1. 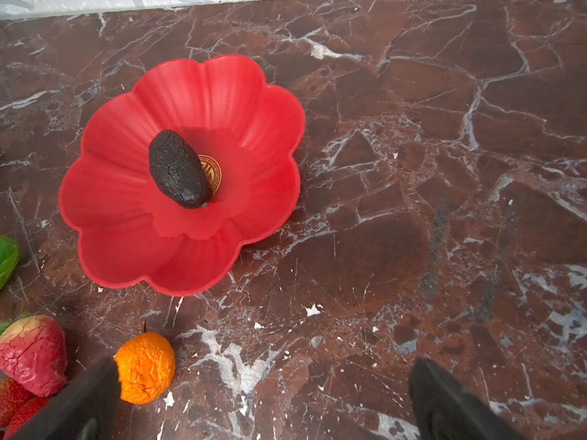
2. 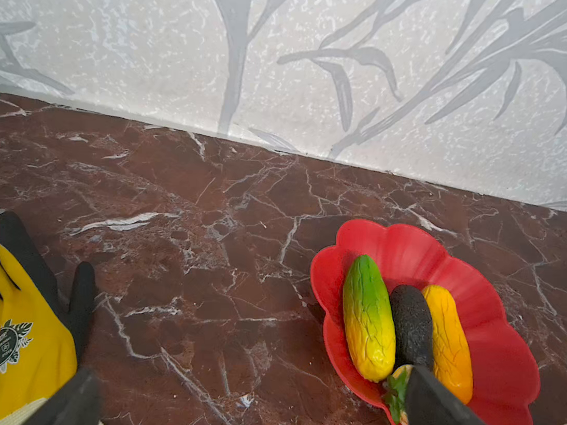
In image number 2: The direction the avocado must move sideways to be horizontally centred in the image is left.
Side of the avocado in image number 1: left.
